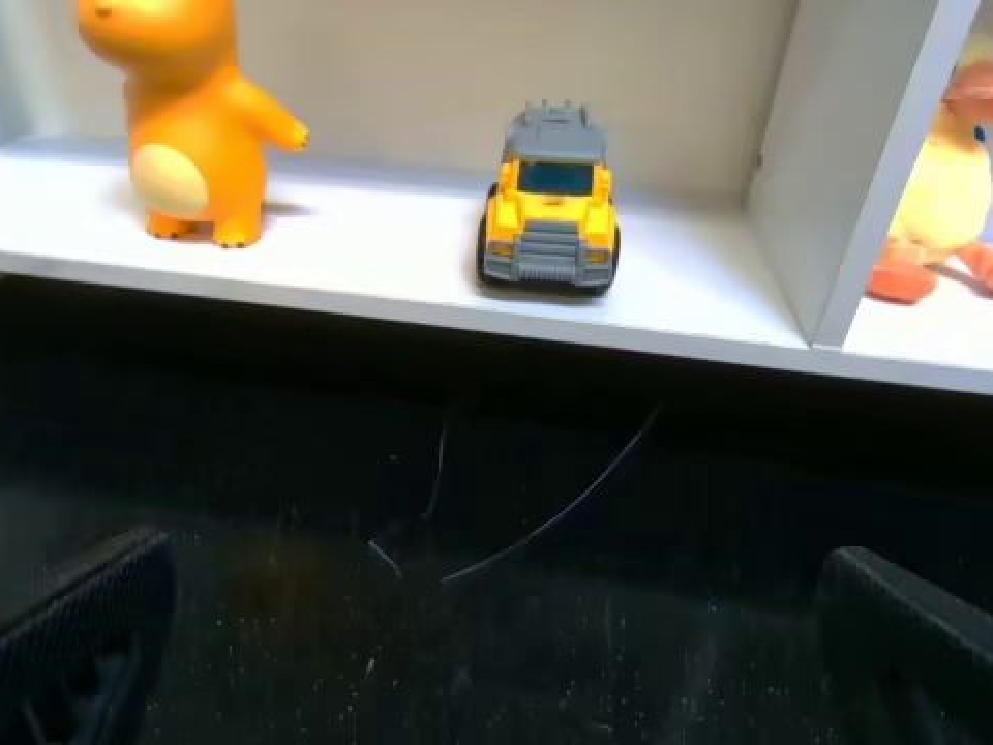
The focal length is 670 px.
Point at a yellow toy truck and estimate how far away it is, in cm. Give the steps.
Pixel: (547, 241)
Opposite edges: (490, 190), (612, 201)
Size in the image = √((612 − 490)² + (201 − 190)²) = 122 px
Real size ≈ 5.3 cm
Depth = focal length × real size ÷ size in the image = 670 × 5.3 ÷ 122 = 29.1 cm
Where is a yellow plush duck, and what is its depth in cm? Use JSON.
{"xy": [938, 226], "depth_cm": 31.8}
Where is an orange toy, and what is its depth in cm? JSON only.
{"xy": [201, 116], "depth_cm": 30.8}
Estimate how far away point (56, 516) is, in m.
0.31
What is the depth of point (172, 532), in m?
0.30
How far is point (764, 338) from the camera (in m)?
0.29
